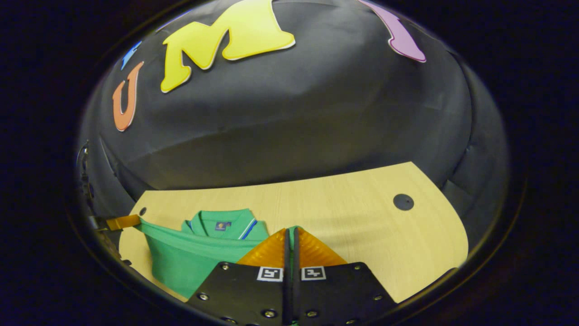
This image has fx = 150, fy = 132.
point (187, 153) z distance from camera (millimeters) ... 318
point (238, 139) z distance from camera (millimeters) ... 300
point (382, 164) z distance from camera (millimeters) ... 357
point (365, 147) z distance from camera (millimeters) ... 321
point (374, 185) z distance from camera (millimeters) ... 304
